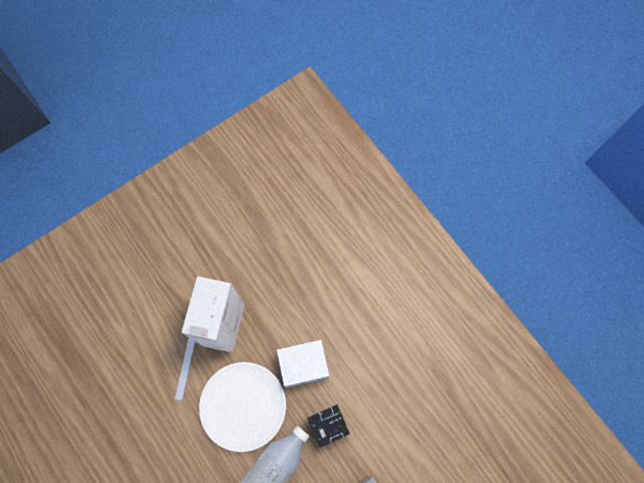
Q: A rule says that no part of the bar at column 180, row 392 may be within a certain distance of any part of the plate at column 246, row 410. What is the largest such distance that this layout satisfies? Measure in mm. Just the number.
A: 39
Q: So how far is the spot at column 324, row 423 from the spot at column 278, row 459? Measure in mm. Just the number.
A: 105
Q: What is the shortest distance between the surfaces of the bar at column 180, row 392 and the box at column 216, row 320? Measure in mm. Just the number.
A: 18
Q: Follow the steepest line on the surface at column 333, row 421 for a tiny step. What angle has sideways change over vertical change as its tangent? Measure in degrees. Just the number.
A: 90
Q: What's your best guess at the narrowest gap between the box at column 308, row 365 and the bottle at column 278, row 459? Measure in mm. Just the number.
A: 74
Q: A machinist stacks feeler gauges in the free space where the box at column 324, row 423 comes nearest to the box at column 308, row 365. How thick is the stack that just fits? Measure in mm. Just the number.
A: 53
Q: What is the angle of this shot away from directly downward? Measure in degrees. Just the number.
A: 17
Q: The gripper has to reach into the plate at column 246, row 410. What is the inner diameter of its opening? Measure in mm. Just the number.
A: 157
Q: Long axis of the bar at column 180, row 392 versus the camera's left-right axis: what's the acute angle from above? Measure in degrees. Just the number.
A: 81
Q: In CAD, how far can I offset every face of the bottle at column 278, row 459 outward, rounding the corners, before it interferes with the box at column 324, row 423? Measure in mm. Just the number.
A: 9
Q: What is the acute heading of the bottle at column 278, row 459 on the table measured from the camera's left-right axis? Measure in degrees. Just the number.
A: 51
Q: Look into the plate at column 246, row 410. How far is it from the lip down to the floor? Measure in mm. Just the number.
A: 11
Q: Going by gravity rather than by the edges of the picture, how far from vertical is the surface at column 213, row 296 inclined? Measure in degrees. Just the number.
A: 90
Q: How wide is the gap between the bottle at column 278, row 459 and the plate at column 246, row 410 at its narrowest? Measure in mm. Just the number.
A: 9
